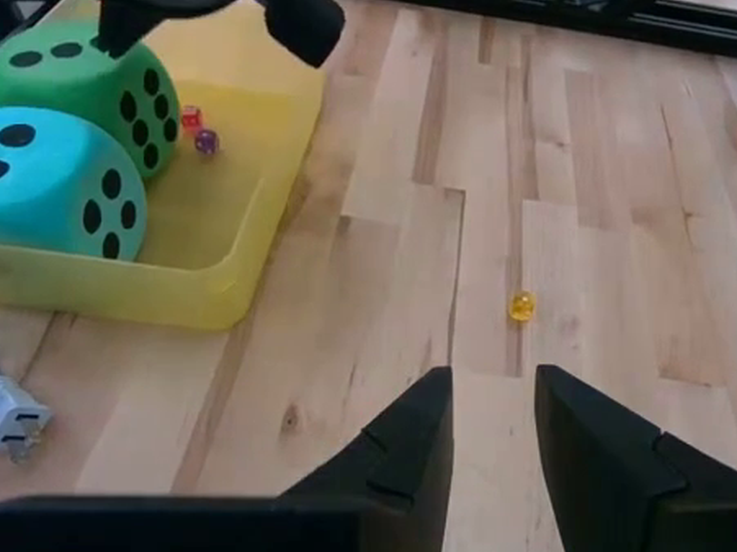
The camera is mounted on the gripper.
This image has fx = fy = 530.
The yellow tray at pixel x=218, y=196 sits 32 cm from the gripper's fingertips.
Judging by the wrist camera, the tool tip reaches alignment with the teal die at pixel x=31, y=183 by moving up.
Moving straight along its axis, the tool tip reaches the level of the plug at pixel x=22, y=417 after 11 cm.
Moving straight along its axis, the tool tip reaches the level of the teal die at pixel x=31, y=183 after 15 cm.
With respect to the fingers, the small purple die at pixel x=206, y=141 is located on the left.
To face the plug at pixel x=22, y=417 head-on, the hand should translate 21 cm left and 8 cm down.
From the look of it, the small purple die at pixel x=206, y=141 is 38 cm from the camera.
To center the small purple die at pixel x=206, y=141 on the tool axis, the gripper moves 19 cm left and 3 cm up.
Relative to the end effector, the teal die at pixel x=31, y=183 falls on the left.
